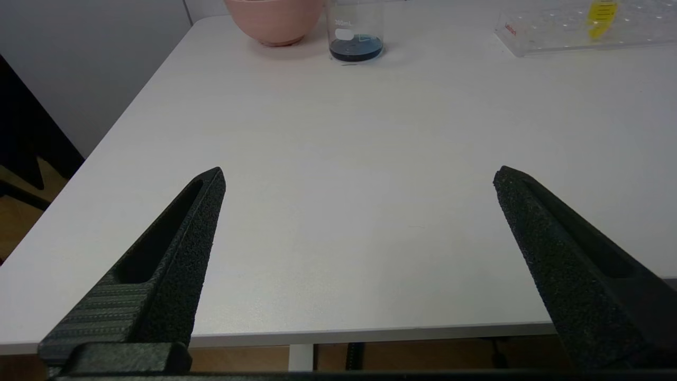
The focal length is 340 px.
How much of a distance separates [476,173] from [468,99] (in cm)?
11.6

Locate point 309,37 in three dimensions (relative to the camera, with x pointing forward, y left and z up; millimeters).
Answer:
(516, 38, 228)

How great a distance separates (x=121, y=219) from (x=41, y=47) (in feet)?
2.238

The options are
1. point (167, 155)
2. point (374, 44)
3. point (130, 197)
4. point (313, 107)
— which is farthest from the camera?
point (374, 44)

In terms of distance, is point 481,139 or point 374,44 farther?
point 374,44

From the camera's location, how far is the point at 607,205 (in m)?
0.257

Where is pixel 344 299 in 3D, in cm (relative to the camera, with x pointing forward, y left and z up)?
(22.2, -0.6, -7.3)

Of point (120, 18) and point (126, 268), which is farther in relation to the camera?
point (120, 18)

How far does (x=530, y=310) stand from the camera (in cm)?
20.7

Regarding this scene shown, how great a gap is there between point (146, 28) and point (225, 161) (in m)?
0.512

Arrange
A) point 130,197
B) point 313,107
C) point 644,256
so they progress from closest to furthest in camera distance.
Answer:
point 644,256, point 130,197, point 313,107

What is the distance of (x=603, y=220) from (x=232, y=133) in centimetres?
33.6

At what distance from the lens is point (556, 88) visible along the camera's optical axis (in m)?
0.371

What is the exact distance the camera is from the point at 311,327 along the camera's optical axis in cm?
21.0

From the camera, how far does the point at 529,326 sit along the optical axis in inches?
7.97

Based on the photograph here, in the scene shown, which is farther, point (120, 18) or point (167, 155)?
point (120, 18)

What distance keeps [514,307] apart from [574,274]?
150 millimetres

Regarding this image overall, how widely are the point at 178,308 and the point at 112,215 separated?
0.852 ft

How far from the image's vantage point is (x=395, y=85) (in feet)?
1.311

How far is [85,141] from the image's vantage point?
902mm

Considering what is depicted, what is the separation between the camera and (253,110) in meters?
0.390

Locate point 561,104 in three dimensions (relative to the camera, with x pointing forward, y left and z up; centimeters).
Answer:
(35.0, -23.4, 8.6)

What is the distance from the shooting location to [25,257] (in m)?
0.266
